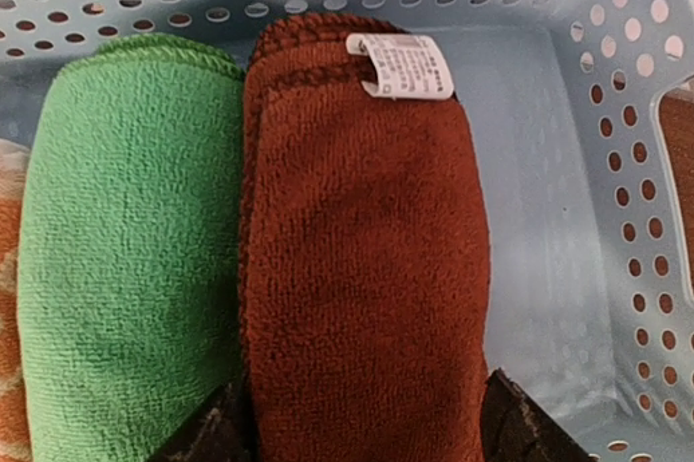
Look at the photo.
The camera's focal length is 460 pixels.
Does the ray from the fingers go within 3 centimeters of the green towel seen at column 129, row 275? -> no
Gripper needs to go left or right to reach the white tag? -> right
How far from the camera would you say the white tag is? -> approx. 10.7 centimeters
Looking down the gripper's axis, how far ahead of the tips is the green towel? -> approx. 1.3 centimeters
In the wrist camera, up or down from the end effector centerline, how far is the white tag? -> up: 6.6 centimeters
